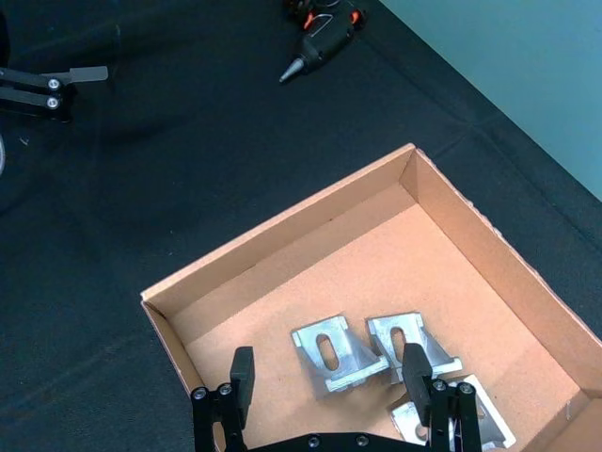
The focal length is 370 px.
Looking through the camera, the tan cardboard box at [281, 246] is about 25.3 cm away.
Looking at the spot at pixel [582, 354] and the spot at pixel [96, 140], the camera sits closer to the spot at pixel [582, 354].
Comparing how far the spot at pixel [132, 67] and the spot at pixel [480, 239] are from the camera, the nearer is the spot at pixel [480, 239].
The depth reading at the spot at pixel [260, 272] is 24.8 cm.
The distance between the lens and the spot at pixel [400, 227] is 27.0 cm.
